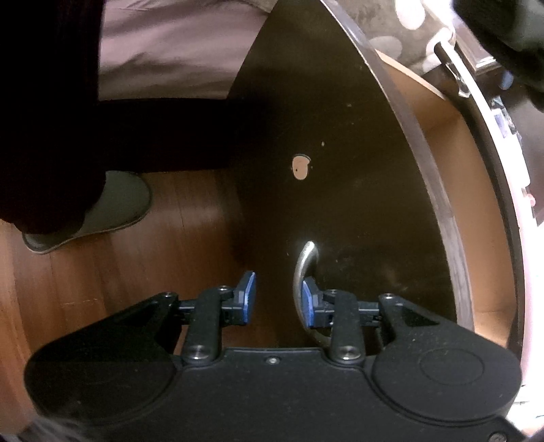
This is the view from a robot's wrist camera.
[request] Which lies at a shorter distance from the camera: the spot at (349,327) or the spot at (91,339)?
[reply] The spot at (91,339).
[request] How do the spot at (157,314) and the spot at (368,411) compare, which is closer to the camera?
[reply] The spot at (368,411).
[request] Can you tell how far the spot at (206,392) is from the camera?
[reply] ~40 mm.
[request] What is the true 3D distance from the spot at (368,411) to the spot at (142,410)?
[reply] ~42 mm.
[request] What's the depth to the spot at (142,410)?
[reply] ~32 mm.
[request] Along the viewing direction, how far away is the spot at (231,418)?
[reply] ~34 mm.
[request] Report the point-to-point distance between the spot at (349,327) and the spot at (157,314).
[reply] ~61 mm.
